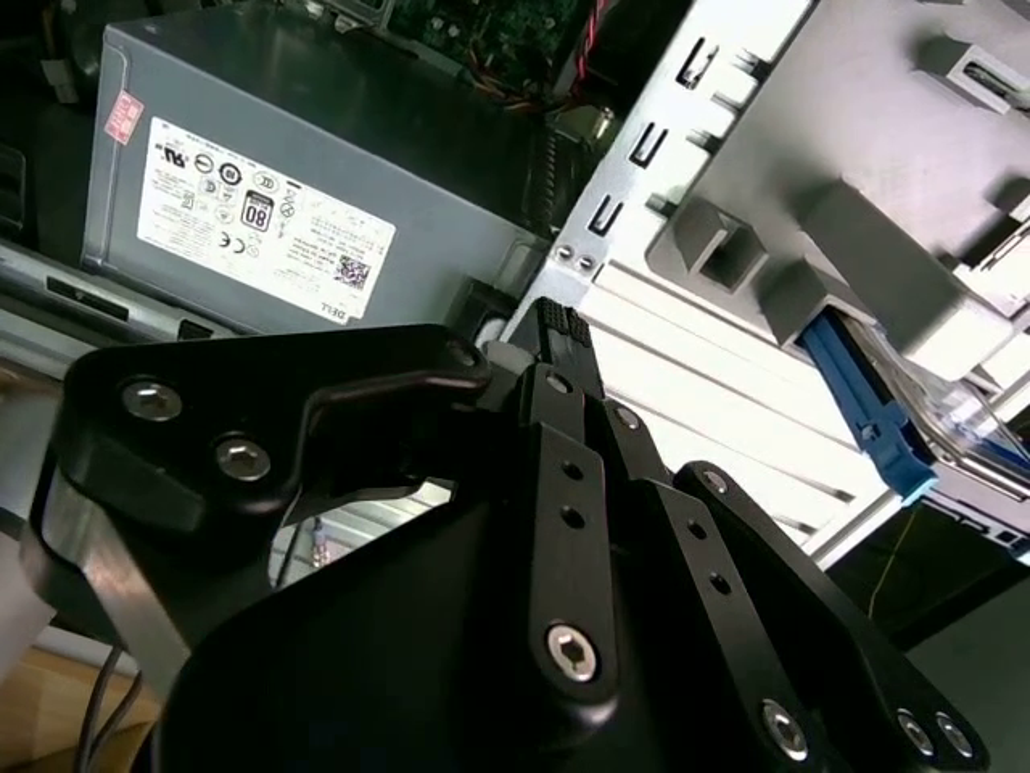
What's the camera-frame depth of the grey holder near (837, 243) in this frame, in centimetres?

31 centimetres.

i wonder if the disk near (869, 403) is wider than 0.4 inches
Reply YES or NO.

YES.

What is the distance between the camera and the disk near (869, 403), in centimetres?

28 centimetres.

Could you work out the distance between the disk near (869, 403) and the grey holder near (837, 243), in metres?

0.08 metres.

